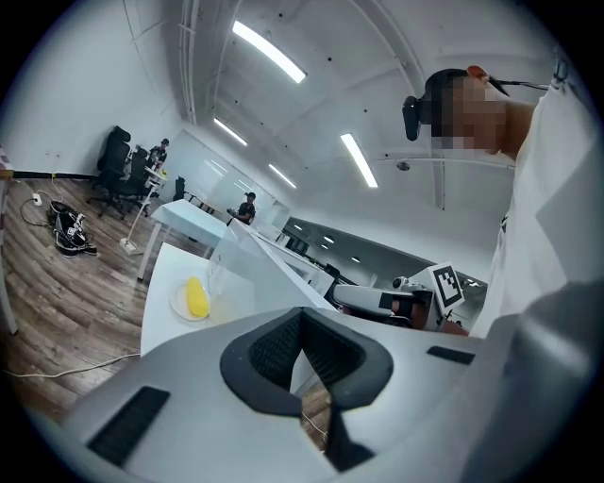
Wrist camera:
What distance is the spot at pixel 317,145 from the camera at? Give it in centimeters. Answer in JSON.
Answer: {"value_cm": 366}
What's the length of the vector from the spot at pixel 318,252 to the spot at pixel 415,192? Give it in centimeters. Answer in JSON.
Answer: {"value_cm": 448}
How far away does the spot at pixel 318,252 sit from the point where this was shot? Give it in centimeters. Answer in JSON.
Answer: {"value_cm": 647}
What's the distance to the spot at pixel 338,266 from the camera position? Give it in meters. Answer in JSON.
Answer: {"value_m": 5.86}
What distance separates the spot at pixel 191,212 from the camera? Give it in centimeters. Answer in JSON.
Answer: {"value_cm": 140}
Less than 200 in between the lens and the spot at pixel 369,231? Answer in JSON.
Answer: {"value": true}
